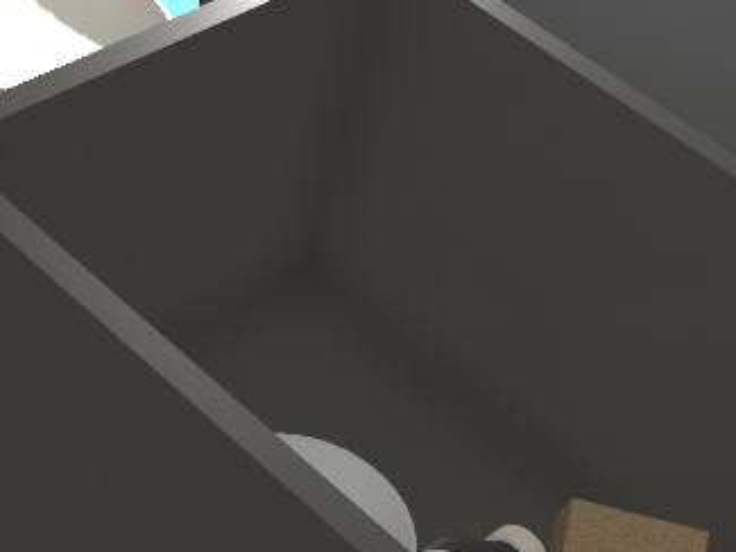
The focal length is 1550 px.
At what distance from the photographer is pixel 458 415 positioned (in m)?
0.861

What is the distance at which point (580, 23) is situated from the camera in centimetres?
135.2

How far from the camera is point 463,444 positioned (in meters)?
0.846

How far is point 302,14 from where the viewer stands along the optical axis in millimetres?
747

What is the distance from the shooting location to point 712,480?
777 millimetres

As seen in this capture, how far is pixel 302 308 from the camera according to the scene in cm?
89.3
